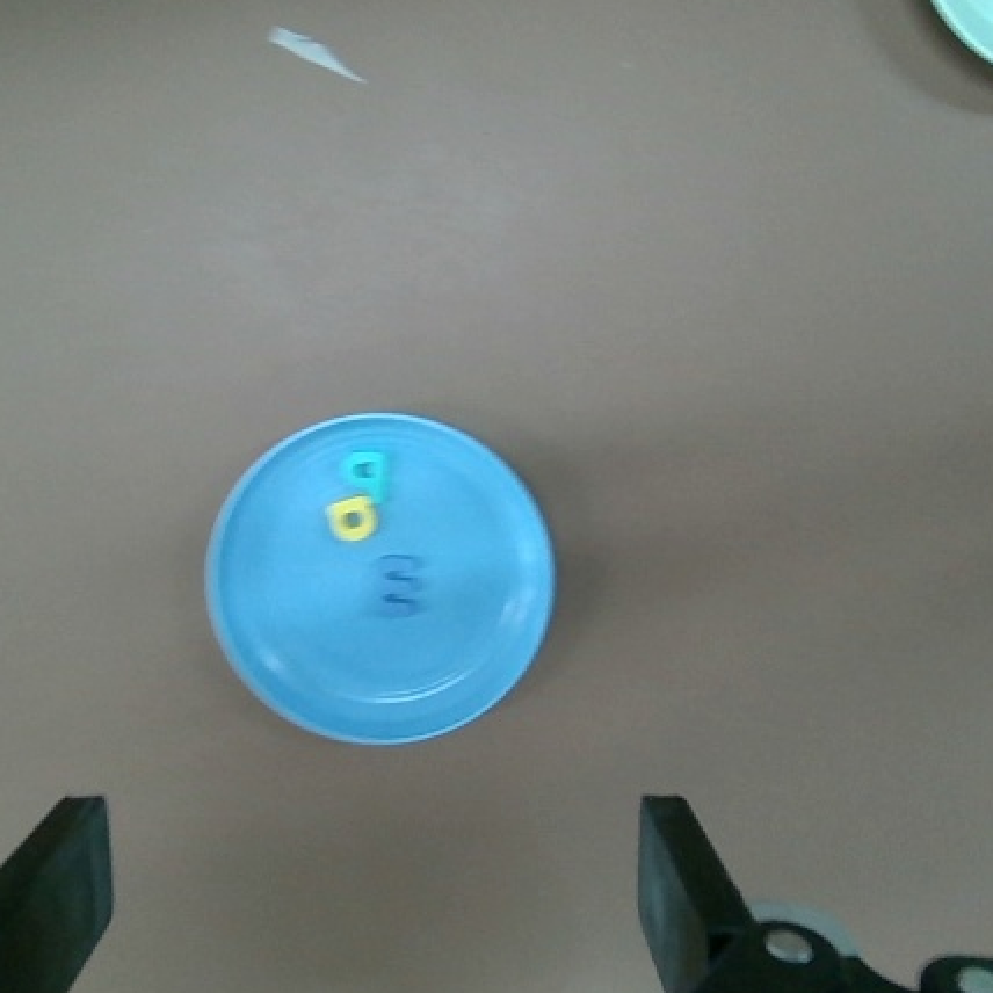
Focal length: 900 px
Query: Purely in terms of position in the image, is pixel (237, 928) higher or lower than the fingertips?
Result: Lower.
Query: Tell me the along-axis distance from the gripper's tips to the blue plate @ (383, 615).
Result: 37.2 cm.
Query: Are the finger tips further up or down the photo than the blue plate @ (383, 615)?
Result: Down.
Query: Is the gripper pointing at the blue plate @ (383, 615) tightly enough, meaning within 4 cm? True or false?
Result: False.
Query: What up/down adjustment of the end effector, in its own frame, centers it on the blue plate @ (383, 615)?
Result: Down: 5.4 cm.
